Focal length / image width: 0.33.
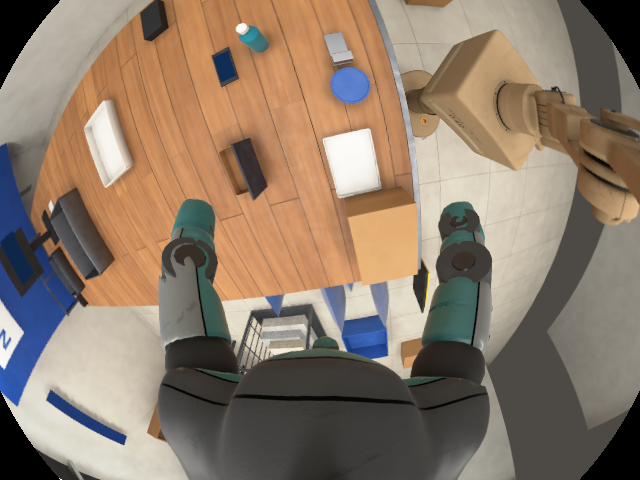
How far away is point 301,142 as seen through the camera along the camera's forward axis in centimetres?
66.3

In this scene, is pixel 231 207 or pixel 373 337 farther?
pixel 373 337

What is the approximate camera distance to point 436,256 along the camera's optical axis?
6.772ft

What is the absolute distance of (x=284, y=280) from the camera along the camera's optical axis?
3.300ft

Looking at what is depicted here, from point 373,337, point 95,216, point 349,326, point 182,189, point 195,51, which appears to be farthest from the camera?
point 373,337

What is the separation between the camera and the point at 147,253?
968 millimetres

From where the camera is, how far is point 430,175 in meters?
1.604

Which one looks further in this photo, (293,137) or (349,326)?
(349,326)

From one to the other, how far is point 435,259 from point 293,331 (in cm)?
186.9

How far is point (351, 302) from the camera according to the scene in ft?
8.116

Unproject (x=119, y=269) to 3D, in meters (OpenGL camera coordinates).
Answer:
(-1.498, -0.220, -1.080)

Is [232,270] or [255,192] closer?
[255,192]

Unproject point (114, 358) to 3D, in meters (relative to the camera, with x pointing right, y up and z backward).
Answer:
(-4.029, -2.324, -2.289)

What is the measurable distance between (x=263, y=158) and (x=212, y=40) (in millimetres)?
513

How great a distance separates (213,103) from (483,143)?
947 millimetres

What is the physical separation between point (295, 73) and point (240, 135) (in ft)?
0.933

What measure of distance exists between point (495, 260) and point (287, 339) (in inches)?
111.80

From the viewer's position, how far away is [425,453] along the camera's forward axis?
0.022m

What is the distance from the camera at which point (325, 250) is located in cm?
90.0

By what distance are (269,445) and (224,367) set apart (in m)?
0.037

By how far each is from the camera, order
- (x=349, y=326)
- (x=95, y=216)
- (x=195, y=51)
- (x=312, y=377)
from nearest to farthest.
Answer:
1. (x=312, y=377)
2. (x=195, y=51)
3. (x=95, y=216)
4. (x=349, y=326)

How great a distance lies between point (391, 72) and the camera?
512mm

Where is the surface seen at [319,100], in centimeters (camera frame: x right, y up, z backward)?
(-0.2, 44.8, -58.3)
